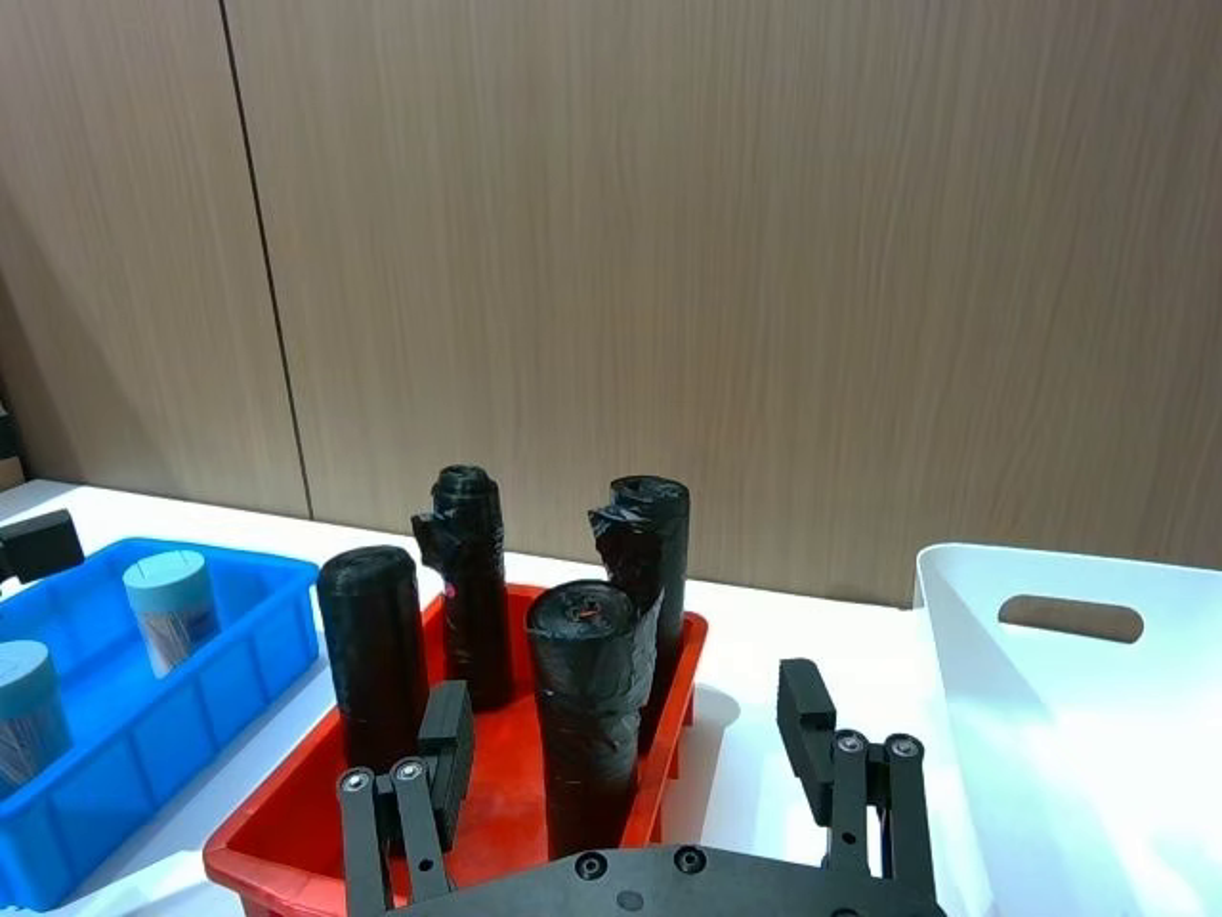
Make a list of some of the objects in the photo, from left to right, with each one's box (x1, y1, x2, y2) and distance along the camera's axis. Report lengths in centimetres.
1. blue plastic tray: [0, 539, 317, 909], 39.4 cm
2. red plastic tray: [204, 586, 708, 917], 34.5 cm
3. black plastic bag roll: [317, 546, 428, 774], 33.4 cm
4. black plastic bag roll: [412, 466, 514, 711], 44.0 cm
5. black plastic bag roll: [527, 581, 657, 860], 29.0 cm
6. black plastic bag roll: [590, 476, 689, 749], 40.9 cm
7. white plastic bin: [915, 544, 1222, 917], 43.8 cm

